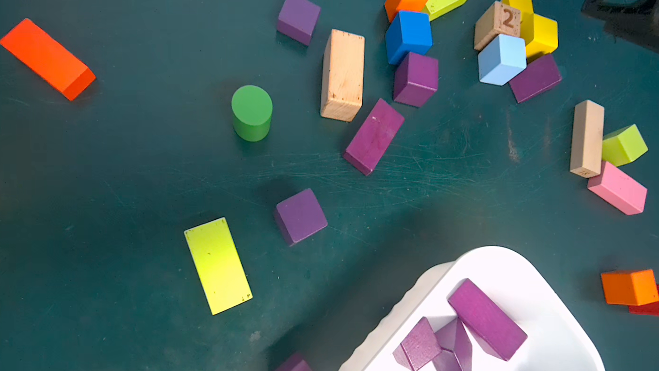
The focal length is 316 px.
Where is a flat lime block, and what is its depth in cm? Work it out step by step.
Pixel: (218, 265)
Edge pixels: (204, 224), (232, 306)
Apparent size = sqrt((232 - 204)^2 + (306 - 224)^2) = 87 px
True size ≈ 5.8 cm
Distance = focal length * true size / apparent size = 316 * 5.8 / 87 = 21.1 cm
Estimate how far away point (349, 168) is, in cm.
27.6
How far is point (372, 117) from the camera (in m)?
0.271
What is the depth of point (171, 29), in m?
0.253
